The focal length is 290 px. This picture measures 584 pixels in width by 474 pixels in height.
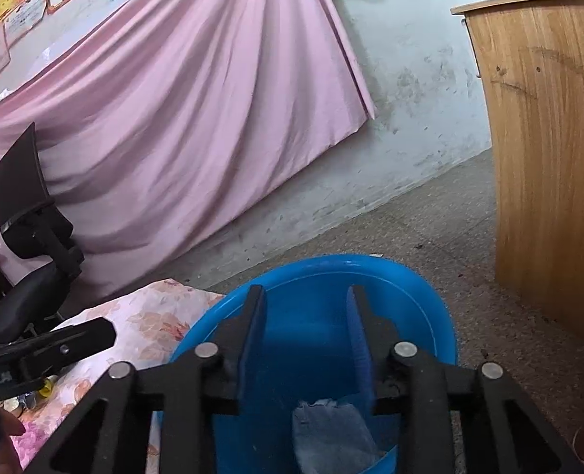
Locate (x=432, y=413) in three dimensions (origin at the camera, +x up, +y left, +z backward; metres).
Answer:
(-0.041, -0.031, -0.052)

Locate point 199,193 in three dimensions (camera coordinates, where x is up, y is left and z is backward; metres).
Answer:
(0.159, 0.344, -1.036)

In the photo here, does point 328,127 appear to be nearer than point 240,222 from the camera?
Yes

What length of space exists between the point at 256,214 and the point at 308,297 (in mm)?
886

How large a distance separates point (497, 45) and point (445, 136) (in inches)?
39.91

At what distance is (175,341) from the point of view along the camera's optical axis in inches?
11.90

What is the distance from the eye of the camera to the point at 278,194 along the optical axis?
1.186 meters

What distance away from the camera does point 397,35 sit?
1014mm

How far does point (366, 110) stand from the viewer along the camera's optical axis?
105.0cm

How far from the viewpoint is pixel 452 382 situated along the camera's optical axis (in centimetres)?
6.6

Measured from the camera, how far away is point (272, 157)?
1043 millimetres

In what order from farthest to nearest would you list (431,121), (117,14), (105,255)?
1. (431,121)
2. (105,255)
3. (117,14)

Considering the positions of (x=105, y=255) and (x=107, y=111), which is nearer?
(x=107, y=111)

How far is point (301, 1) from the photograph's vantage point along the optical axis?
824 millimetres

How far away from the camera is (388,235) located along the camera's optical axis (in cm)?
111.3

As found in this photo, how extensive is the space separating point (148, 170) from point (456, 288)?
1.112 meters

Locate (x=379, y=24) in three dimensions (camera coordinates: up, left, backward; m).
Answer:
(0.916, -0.373, -0.978)

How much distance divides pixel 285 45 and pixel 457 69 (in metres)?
0.919

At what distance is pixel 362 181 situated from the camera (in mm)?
1256

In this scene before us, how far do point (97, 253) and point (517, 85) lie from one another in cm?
143.0

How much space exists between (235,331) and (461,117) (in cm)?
159.6

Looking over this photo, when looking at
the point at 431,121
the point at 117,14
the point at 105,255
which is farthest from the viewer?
the point at 431,121
